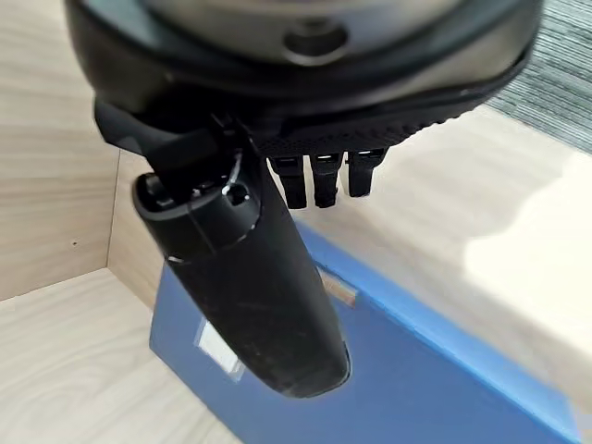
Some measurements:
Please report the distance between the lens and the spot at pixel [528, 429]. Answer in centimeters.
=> 14.3
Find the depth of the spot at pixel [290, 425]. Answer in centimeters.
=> 22.7
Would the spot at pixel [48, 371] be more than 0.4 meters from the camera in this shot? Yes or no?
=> no
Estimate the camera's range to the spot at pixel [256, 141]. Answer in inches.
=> 2.6
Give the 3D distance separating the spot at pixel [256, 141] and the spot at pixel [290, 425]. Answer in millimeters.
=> 240
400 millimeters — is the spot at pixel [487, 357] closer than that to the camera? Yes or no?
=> yes
